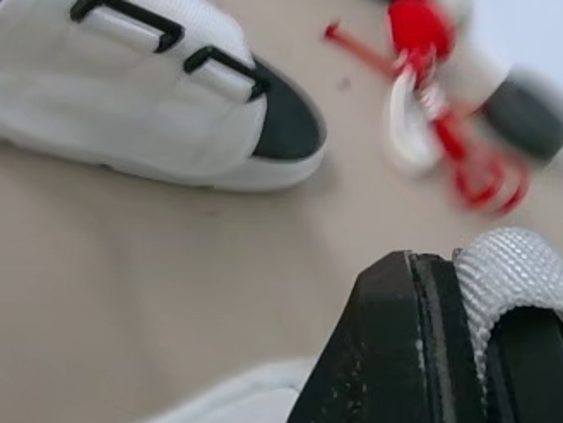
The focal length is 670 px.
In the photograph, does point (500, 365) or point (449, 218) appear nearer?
point (500, 365)

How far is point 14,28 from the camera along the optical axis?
21.1cm

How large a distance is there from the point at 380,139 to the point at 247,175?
13.9 cm

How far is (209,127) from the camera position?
0.268 meters

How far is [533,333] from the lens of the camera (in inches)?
2.63

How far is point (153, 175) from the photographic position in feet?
0.927

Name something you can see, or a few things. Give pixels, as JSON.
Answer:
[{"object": "white mesh strap", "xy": [522, 271]}]

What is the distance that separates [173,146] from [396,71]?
9.71 inches

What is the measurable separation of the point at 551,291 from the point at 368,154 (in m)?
0.322

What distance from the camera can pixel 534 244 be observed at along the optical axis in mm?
79

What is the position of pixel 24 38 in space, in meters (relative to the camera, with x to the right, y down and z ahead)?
(-0.077, -0.052, 0.216)

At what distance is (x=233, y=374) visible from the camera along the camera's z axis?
234 millimetres

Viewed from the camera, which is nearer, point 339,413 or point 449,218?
point 339,413

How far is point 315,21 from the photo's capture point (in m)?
0.486

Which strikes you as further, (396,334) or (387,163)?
(387,163)

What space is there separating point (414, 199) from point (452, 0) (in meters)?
0.302

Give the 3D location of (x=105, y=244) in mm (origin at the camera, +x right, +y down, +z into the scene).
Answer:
(-64, 12, 257)

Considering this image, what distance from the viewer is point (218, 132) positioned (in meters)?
0.271
